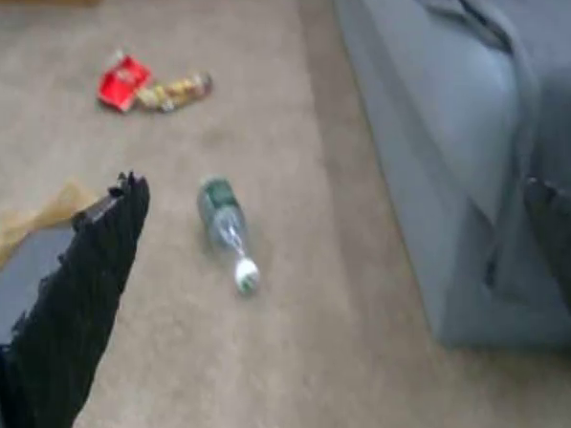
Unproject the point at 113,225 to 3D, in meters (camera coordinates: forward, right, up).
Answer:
(0.106, -0.039, -0.002)

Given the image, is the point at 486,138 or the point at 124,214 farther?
the point at 486,138

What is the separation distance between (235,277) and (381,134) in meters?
0.364

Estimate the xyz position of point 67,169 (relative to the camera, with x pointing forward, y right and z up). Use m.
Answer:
(0.869, -0.402, 0.062)

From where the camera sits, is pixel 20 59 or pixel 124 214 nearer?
pixel 124 214

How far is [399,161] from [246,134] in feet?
1.168

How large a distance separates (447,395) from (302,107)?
0.641 meters

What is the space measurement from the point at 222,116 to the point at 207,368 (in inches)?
21.65

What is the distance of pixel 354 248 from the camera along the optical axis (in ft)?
2.401

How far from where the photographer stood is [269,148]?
0.938m

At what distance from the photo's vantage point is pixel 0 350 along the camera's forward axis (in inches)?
2.75

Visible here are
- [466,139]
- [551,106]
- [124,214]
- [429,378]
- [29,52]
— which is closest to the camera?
[124,214]

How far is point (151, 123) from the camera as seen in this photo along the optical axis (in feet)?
3.282

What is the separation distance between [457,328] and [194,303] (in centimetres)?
34.9

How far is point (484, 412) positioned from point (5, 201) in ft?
2.536

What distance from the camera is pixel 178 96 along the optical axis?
42.09 inches

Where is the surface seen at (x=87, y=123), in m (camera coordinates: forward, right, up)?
(0.991, -0.417, 0.144)

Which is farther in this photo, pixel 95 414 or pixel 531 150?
pixel 95 414

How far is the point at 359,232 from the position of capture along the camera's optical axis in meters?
0.762

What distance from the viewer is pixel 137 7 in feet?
5.096

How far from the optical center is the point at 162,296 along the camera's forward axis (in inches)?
25.69

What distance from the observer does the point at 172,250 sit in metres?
0.722

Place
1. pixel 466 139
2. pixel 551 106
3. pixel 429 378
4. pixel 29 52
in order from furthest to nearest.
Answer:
pixel 29 52
pixel 429 378
pixel 466 139
pixel 551 106
